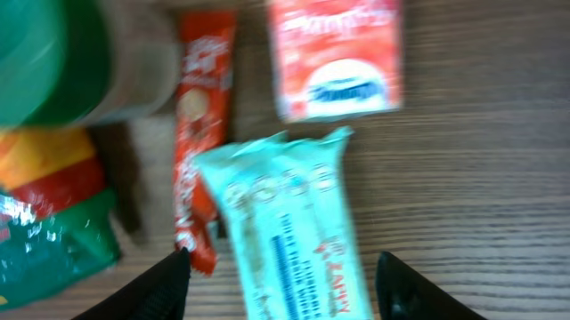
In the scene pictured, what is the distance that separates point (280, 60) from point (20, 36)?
0.312 feet

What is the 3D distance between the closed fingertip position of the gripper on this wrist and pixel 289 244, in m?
0.059

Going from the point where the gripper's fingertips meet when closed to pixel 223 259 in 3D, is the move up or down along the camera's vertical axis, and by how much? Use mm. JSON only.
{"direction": "down", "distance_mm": 33}

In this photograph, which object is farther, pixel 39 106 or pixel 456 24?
pixel 456 24

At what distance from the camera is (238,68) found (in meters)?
0.166

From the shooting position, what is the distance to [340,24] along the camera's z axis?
130 mm

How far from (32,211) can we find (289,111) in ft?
0.489

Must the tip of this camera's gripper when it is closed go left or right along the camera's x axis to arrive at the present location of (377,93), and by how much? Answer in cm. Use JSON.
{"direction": "right", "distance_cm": 4.5}

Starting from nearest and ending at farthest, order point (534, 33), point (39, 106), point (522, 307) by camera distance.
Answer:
point (39, 106), point (534, 33), point (522, 307)

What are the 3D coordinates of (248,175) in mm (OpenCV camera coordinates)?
(-18, 9, 151)

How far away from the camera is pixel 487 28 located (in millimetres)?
147

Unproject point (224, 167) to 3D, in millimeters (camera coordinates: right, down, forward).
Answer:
(-31, 5, 154)

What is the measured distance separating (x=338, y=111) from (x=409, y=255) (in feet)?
0.343

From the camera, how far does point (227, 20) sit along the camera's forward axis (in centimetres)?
15.8

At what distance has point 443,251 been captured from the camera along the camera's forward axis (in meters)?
0.174

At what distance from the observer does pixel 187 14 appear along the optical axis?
162 millimetres

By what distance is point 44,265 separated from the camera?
0.189 metres

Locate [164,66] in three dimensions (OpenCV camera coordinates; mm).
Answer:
(-58, -46, 142)

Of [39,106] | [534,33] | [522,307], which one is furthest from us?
[522,307]

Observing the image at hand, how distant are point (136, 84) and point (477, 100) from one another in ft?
0.562

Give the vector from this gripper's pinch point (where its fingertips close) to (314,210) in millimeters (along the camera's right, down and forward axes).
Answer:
(17, -8, 55)

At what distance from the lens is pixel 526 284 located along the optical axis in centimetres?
17.2

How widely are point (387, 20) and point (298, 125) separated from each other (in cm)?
7.0

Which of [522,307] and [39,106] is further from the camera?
[522,307]

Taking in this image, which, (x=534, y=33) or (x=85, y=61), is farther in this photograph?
(x=534, y=33)

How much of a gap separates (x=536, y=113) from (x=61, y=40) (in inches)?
8.41

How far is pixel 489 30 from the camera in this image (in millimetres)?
147
